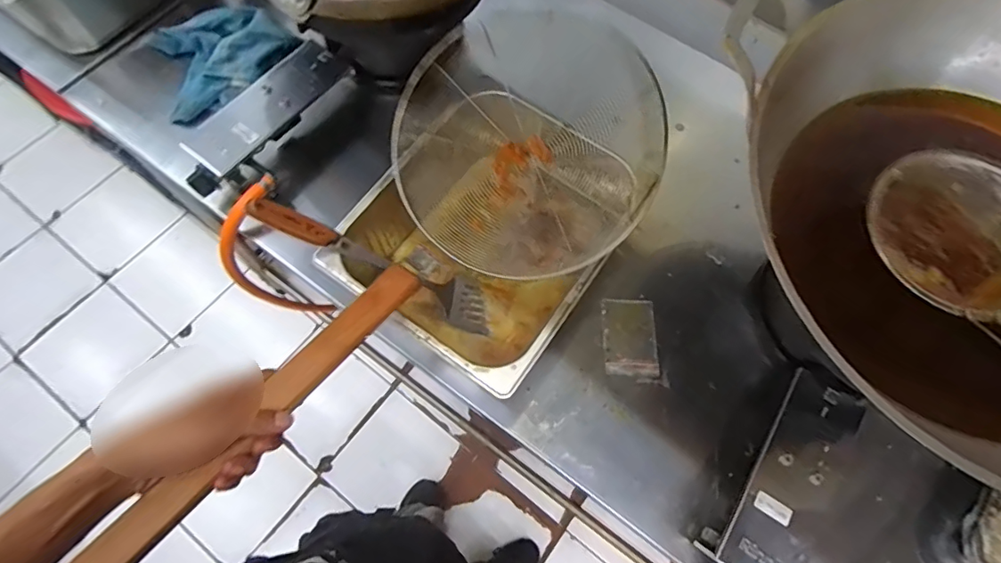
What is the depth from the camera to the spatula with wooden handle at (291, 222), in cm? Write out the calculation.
Edge pixels: (254, 202), (489, 331)
Physical size across the line of sight ≈ 30.7 cm
Size in the image = sqrt((489 - 254)^2 + (331 - 202)^2) = 268 px
Focal length ≈ 520 px
Depth = focal length * physical size / size in the image = 520 * 30.7 / 268 = 59.6 cm
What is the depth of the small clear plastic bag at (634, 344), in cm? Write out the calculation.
Edge pixels: (626, 299), (634, 378)
Physical size across the line of sight ≈ 10.4 cm
Size in the image = sqrt((634 - 626)^2 + (378 - 299)^2) = 79 px
Depth = focal length * physical size / size in the image = 520 * 10.4 / 79 = 68.5 cm
